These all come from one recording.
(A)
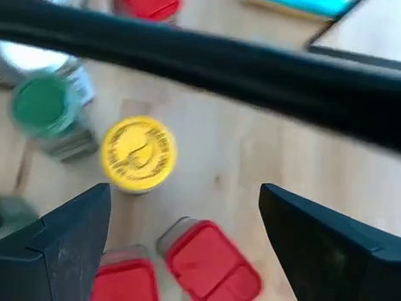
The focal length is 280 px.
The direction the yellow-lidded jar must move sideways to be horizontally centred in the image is right.
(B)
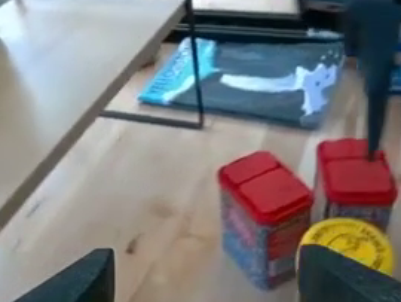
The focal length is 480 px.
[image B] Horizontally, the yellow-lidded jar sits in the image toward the right.
